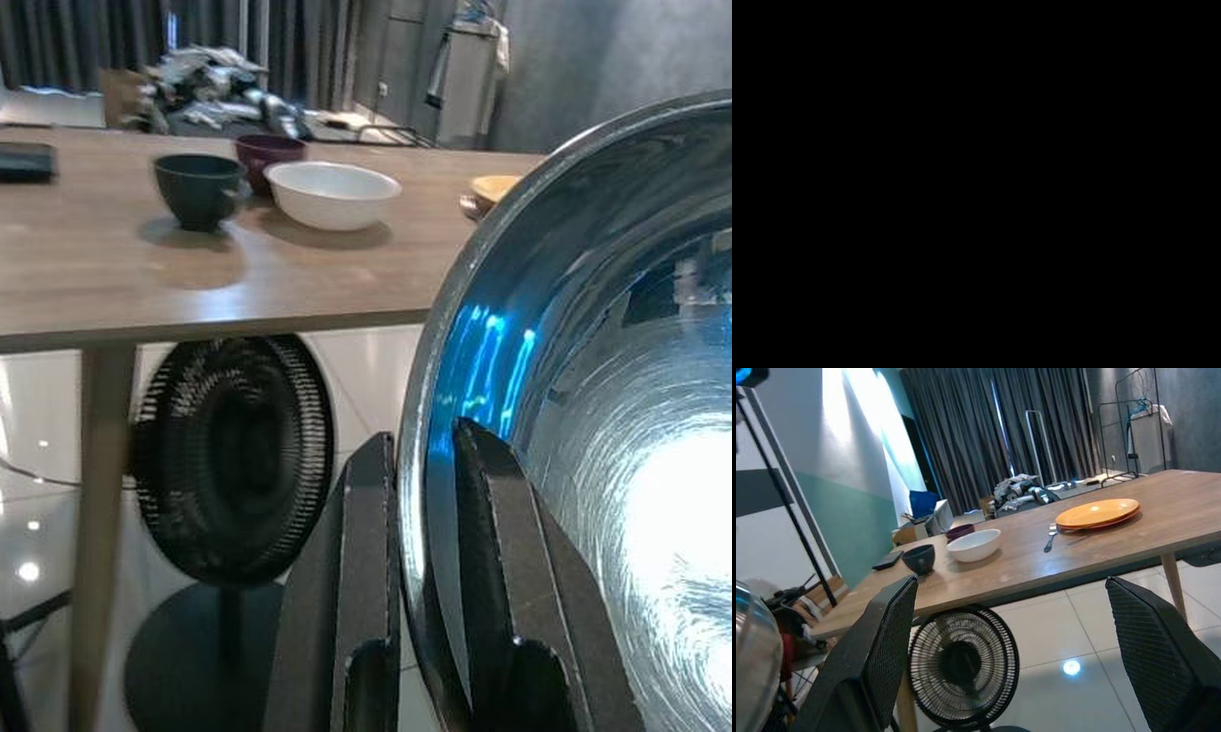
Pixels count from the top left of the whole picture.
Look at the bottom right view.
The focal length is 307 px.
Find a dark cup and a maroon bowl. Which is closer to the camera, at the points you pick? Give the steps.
Dark cup: at (919, 558), depth ≈ 73.9 cm
Maroon bowl: at (959, 530), depth ≈ 91.1 cm
Compare the depths: 73.9 < 91.1
Answer: dark cup
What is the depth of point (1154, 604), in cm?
8.1
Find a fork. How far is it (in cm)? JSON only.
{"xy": [1052, 535], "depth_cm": 76.3}
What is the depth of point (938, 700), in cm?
75.4
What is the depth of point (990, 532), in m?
0.83
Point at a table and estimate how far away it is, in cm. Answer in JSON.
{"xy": [1025, 569], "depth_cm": 61.0}
